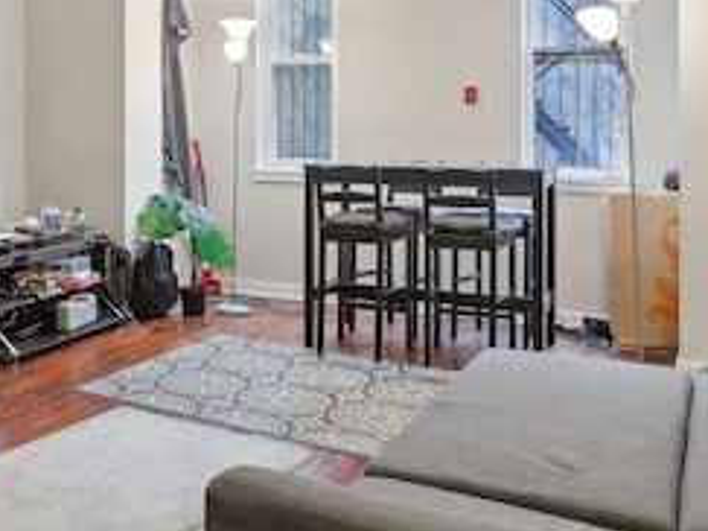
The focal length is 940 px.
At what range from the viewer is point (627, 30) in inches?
215

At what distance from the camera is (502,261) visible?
5.98 meters

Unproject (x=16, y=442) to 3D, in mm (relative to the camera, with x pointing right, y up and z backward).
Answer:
(-1256, -659, -3430)

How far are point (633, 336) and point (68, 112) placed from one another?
10.8ft

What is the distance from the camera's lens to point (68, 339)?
4.83 m

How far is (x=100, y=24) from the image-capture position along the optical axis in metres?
5.20

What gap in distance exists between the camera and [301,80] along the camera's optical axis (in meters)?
6.34

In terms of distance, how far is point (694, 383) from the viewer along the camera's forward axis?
3.07 m

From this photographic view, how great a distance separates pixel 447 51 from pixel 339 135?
88 cm

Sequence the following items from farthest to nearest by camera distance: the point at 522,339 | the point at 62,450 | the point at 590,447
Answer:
the point at 522,339 > the point at 62,450 > the point at 590,447

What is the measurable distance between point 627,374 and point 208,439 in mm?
1477

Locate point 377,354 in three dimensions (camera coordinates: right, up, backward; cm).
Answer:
(8, -42, -490)

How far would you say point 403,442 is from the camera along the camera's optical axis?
2383 mm

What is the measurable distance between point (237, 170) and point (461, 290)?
1656 mm

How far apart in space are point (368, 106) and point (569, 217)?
1.37 metres

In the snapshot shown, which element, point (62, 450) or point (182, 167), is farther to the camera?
point (182, 167)

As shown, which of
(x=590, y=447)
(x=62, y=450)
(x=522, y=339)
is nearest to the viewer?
(x=590, y=447)

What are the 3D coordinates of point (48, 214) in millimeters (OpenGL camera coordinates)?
(-1683, 267, -4982)

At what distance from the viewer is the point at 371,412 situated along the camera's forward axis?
4.02m

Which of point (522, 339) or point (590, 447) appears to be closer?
point (590, 447)

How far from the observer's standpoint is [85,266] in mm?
5109

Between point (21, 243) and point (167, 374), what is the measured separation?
107 centimetres

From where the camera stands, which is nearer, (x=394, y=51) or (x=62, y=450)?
(x=62, y=450)
